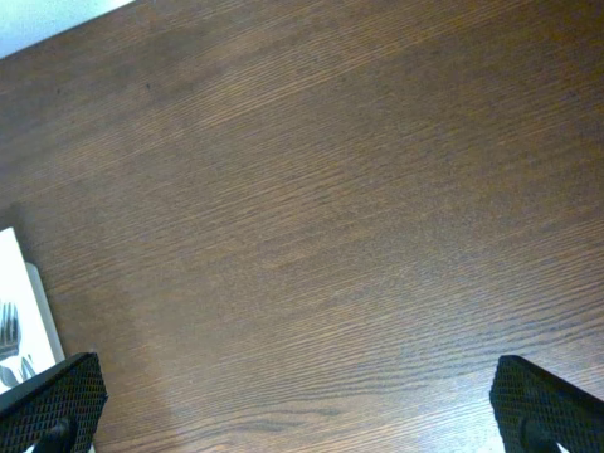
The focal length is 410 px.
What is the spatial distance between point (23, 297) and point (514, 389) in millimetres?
361

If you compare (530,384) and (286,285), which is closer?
(530,384)

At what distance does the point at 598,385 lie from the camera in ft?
1.056

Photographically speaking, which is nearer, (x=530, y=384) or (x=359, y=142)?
(x=530, y=384)

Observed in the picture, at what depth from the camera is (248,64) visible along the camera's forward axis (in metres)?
0.371

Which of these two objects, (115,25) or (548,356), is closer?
(548,356)

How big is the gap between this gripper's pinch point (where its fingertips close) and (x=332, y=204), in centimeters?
26.6

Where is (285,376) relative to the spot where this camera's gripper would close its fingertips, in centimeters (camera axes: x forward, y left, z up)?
(25.4, 1.2, -9.4)

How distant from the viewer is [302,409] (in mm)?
345

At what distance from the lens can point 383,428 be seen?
1.106 feet

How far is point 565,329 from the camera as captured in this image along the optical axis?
32.7 centimetres

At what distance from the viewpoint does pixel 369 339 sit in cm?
34.3

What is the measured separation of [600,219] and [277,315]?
275 mm

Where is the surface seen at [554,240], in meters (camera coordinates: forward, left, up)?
(0.332, -0.204, -0.012)

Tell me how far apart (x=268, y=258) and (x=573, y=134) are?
273 millimetres

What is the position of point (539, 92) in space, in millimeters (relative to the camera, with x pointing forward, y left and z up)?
(342, -198, 112)

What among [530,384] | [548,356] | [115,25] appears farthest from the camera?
[115,25]

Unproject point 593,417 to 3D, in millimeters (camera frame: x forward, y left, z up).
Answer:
(65, -46, -30)

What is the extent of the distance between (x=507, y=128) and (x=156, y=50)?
32.3 centimetres

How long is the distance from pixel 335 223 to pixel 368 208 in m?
0.031

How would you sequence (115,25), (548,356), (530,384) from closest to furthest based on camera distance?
(530,384), (548,356), (115,25)

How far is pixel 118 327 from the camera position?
36.7 centimetres

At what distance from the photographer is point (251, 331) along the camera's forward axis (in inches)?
13.94

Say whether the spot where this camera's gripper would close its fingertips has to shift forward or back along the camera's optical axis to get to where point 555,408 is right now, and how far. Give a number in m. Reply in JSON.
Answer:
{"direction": "back", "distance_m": 0.022}

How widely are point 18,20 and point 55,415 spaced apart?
0.424 m

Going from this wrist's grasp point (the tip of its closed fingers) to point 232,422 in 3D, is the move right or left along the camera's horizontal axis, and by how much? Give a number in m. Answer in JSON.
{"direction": "left", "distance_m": 0.058}

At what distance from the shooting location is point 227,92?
37.1cm
